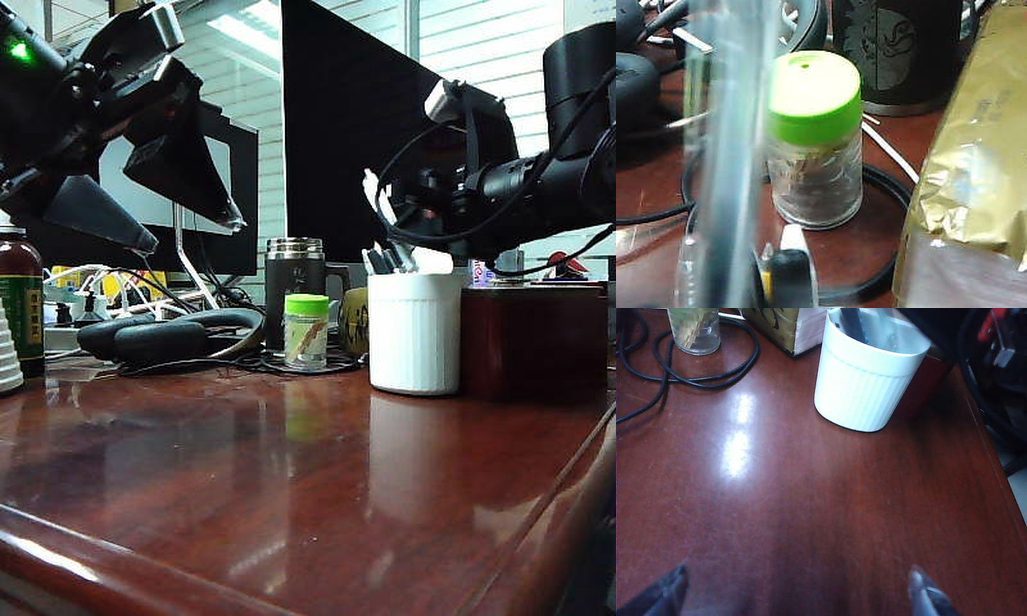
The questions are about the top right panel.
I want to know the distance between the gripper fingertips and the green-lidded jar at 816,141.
about 6.3in

